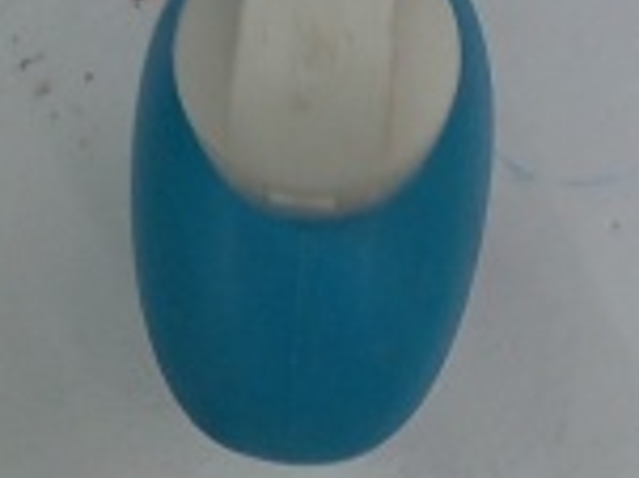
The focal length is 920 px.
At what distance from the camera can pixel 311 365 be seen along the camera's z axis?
0.409ft

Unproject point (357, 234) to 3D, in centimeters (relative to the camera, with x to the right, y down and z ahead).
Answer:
(0.5, 0.0, 11.5)

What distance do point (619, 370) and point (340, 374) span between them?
19.1 centimetres

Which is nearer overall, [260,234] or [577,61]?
[260,234]

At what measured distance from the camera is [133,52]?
0.305m

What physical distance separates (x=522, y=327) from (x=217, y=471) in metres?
0.107

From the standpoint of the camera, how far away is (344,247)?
0.380 ft

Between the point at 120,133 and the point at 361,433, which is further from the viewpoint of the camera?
the point at 120,133

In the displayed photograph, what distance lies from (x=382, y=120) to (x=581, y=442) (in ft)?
0.708

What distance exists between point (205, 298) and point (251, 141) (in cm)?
2.9

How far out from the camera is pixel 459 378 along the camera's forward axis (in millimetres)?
290

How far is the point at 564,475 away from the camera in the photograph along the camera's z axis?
0.286 metres

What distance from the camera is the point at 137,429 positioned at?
28.5 cm

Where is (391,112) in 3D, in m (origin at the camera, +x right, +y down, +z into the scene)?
(0.008, -0.014, 0.103)

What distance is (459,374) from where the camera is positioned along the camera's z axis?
0.291 metres

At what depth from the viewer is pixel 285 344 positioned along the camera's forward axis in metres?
0.122

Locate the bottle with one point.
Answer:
(315, 277)
